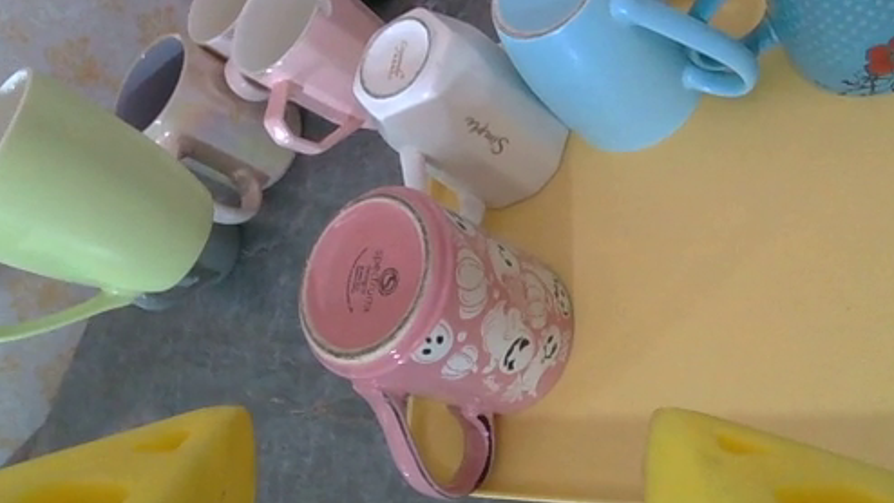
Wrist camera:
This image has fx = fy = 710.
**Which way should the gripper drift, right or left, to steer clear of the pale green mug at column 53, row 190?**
right

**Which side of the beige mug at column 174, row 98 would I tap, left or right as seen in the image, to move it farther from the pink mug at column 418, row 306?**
right

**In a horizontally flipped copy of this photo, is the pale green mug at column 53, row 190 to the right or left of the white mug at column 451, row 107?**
right

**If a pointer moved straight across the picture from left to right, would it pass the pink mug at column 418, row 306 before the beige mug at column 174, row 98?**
no

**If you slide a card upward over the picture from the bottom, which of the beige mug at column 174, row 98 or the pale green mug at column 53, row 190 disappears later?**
the beige mug

